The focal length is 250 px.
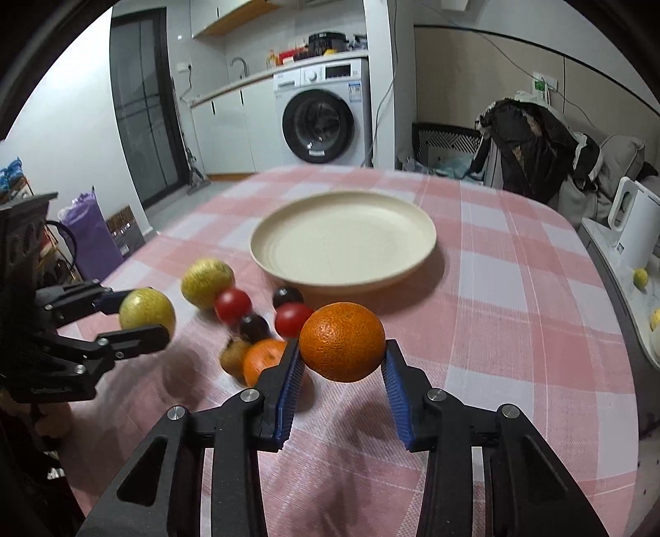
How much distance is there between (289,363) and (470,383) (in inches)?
4.79

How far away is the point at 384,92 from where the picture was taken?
113.6 cm

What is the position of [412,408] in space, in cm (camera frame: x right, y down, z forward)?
(2.2, 3.8, 7.0)

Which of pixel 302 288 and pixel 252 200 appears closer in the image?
pixel 302 288

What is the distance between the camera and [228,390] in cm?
14.9

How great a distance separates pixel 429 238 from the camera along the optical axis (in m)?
0.239

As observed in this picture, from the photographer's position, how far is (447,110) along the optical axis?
1591 millimetres

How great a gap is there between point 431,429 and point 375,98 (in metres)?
1.600

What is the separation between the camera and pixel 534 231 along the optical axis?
0.930 feet

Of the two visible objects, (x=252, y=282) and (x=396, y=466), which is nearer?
(x=396, y=466)

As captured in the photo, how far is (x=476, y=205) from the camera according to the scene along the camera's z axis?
1.118 feet

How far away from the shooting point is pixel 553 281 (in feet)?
0.672

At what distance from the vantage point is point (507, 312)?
0.602 ft

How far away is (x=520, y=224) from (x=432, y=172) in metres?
1.402

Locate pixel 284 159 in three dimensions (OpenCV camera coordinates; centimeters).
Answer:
(-43.8, -95.4, 172.5)

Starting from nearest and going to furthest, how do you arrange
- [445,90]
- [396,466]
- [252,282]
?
1. [396,466]
2. [252,282]
3. [445,90]

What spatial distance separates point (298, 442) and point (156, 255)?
0.335 meters

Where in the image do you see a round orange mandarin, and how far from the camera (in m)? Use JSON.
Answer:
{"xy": [342, 347], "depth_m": 0.089}
